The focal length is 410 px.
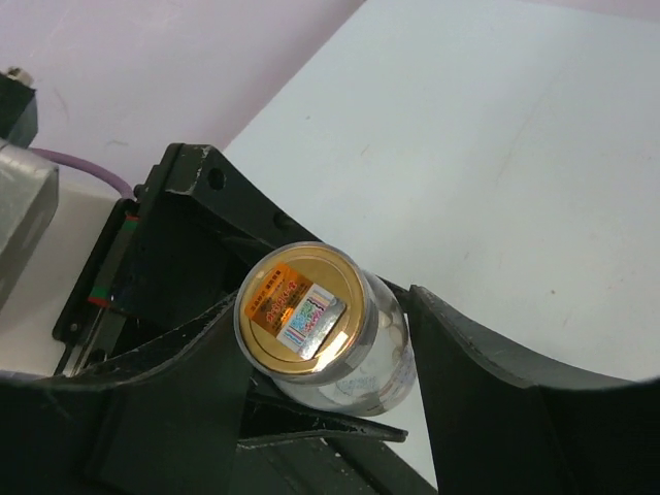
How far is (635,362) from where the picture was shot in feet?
1.302

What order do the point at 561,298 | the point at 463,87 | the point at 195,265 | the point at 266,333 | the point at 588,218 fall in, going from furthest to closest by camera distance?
the point at 463,87 → the point at 588,218 → the point at 561,298 → the point at 195,265 → the point at 266,333

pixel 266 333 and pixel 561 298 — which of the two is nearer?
pixel 266 333

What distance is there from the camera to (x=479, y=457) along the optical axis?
0.246ft

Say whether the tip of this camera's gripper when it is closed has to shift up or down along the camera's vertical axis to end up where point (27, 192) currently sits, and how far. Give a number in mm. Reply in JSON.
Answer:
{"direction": "up", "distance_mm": 29}

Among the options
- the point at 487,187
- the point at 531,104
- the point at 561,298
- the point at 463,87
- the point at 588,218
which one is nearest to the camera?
the point at 561,298

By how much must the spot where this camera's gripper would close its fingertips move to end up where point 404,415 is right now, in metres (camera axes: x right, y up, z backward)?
(0.078, -0.165, -0.293)

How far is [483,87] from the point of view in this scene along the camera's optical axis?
62.3 centimetres

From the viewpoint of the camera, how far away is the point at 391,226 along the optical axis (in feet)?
1.832

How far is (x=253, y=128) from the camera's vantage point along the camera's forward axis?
74.6cm

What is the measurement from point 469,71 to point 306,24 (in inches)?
14.05

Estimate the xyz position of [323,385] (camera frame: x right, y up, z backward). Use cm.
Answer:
(-0.3, -4.0, -12.0)

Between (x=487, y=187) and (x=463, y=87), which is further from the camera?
(x=463, y=87)

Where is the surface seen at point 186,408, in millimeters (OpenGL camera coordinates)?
(-29, -31, -78)

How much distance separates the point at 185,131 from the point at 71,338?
2.180 ft

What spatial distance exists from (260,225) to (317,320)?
0.065 meters

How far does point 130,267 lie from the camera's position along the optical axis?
0.134 meters

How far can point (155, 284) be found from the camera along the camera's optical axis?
0.145 meters

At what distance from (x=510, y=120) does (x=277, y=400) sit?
0.565 meters

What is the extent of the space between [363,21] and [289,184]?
1.320 ft

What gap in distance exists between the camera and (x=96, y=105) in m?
0.595

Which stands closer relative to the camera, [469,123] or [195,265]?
[195,265]

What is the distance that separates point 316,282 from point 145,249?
0.066 meters

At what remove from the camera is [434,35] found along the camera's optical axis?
0.715 meters

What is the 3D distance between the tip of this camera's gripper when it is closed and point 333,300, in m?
0.038

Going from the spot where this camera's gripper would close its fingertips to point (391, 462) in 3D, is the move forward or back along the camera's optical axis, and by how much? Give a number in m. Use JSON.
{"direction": "forward", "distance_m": 0.275}

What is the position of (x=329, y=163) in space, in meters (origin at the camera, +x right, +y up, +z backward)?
(-0.008, 0.139, -0.648)
